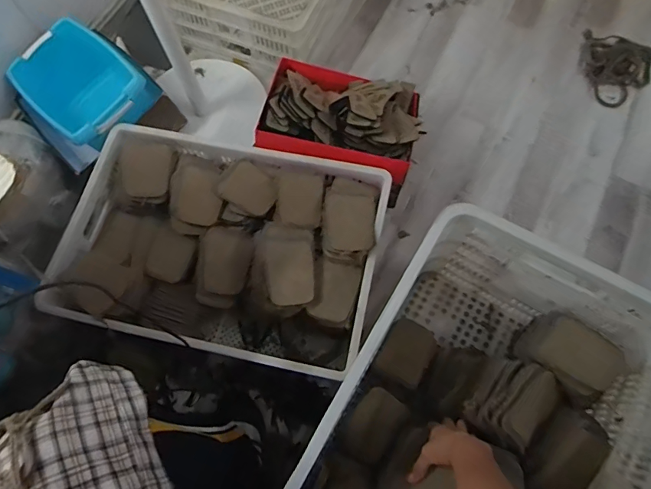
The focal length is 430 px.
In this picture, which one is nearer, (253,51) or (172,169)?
(172,169)

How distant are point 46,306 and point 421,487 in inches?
28.93

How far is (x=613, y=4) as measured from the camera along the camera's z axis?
1.247 metres

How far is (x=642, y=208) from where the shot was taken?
1025mm

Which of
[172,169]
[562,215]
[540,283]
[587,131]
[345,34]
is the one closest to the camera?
[540,283]

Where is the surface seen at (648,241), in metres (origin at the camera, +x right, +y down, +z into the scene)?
(0.743, -0.006, 0.987)

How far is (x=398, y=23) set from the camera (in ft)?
4.211

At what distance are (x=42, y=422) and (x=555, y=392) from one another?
2.346 feet

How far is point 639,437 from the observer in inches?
24.54

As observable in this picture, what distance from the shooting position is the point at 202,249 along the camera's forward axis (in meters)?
0.864

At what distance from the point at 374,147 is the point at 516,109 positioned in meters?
0.503

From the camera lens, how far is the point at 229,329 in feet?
3.124

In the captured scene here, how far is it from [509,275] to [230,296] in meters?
0.541

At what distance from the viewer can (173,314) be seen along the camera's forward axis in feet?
2.805

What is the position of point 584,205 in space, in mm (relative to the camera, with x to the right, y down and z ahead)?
(612, -91, 1012)

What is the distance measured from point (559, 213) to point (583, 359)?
0.450 metres

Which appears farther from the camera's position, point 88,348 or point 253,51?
point 253,51

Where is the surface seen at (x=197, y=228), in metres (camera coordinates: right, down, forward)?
(-0.261, -0.034, 0.873)

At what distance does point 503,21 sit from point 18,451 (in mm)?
1458

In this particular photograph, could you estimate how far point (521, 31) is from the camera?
1.247 meters

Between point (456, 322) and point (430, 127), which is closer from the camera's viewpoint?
point (456, 322)

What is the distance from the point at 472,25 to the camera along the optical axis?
1262 mm

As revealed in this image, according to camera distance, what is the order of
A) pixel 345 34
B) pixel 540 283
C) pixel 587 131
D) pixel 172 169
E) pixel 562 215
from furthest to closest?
pixel 345 34 > pixel 587 131 > pixel 562 215 > pixel 172 169 > pixel 540 283
